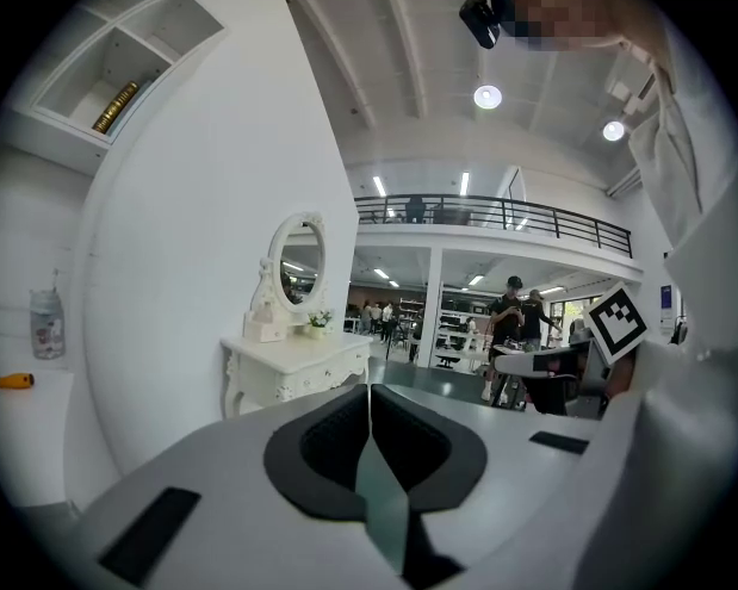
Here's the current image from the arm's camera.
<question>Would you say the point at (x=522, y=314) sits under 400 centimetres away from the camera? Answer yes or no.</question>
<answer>yes</answer>
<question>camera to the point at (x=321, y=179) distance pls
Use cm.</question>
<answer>Approximately 122.4 centimetres.</answer>
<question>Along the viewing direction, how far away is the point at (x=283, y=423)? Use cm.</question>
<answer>Estimated at 6.1 centimetres.</answer>
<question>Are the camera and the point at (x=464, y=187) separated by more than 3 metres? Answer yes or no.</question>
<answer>yes</answer>
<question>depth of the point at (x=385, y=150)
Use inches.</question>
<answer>151.3 inches.</answer>
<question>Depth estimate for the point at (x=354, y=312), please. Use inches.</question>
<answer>Roughly 204.7 inches from the viewpoint.</answer>
